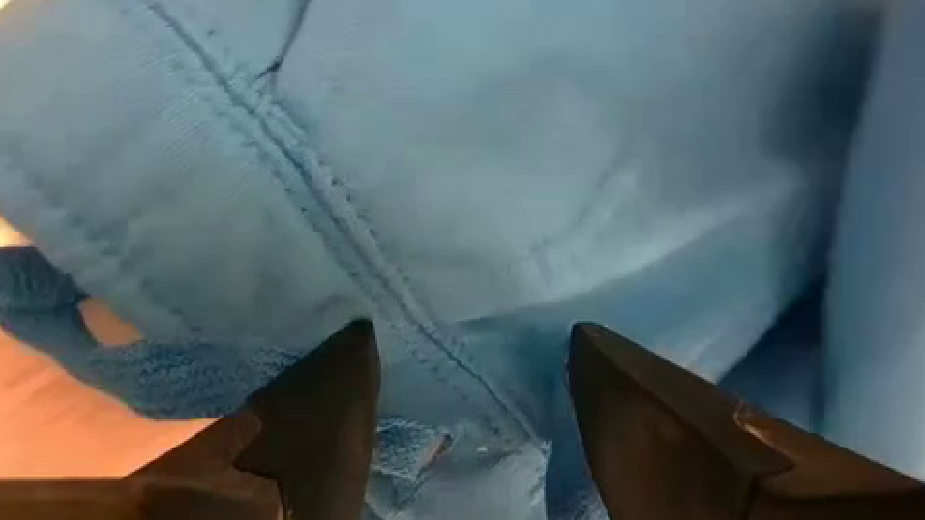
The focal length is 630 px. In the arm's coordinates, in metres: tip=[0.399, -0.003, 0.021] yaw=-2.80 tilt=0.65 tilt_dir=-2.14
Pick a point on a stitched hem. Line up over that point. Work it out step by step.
Stitched hem: at (368, 308)
Where the gripper would land: (462, 354)
Offset right in the image: about -0.018 m
Offset up in the image: about 0.010 m
Image right, in the arm's axes = (cos(yaw), sin(yaw)) = (cos(-2.80), sin(-2.80)) = (-0.942, -0.335)
Image up, in the arm's axes = (-sin(yaw), cos(yaw)) = (0.335, -0.942)
Move = offset right * image right + offset up * image up = -0.018 * (-0.942, -0.335) + 0.010 * (0.335, -0.942) = (0.020, -0.003) m
Goal = tip + move = (0.399, -0.003) + (0.020, -0.003) = (0.419, -0.006) m
Distance to move = sqrt(0.020^2 + (-0.003)^2) = 0.02022 m
Lined up to begin with (within 0.02 m)? 0.02022 >= 0.02, so no
